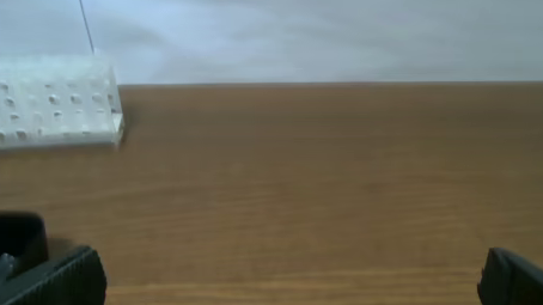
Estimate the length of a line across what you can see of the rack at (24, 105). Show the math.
Real size ≈ 9.9 cm
Edge pixels: (14, 58), (20, 147)
Apparent size = sqrt((20 - 14)^2 + (147 - 58)^2) = 89 px
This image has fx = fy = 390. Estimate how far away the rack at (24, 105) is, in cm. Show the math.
Distance = focal length * real size / apparent size = 390 * 9.9 / 89 = 43.4 cm
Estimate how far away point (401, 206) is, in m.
0.391
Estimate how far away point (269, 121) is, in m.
0.528
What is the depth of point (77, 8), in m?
0.538
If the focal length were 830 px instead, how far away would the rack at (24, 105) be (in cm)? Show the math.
Distance = focal length * real size / apparent size = 830 * 9.9 / 89 = 92.3 cm
